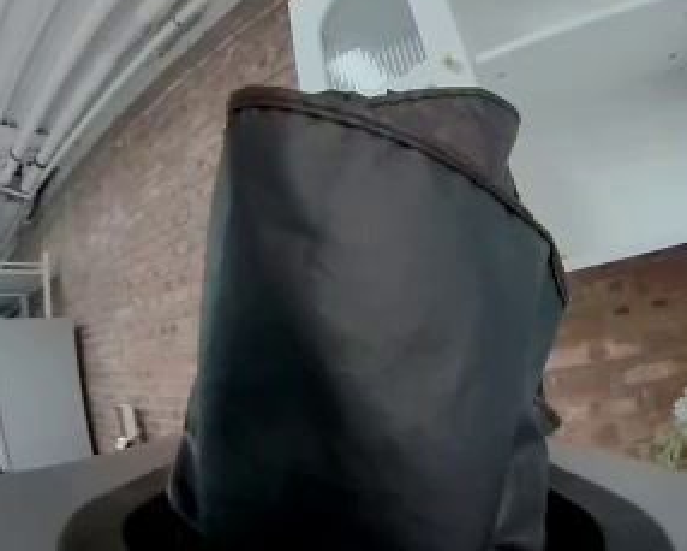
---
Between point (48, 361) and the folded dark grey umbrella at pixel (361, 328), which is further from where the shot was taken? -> Point (48, 361)
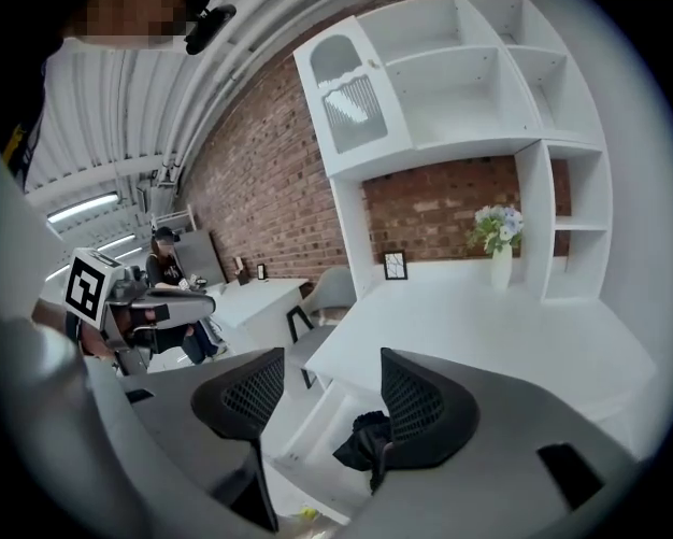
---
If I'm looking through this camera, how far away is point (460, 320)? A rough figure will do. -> 0.4 m
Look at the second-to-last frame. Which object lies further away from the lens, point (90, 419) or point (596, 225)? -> Point (90, 419)
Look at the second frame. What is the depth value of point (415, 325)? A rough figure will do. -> 0.5 m
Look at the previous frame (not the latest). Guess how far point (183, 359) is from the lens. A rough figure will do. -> 1.3 m
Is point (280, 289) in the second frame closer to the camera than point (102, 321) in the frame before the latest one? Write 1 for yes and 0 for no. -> 1
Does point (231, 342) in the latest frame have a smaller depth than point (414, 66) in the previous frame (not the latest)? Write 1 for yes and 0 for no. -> 0
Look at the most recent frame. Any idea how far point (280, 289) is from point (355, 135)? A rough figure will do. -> 1.0 m
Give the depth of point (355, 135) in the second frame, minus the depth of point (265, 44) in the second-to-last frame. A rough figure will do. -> -0.7 m
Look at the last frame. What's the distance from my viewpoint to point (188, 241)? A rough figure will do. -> 1.5 m
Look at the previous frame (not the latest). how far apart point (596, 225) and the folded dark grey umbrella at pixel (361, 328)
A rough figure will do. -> 0.7 m
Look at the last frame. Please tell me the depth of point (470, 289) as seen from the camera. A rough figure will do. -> 0.5 m
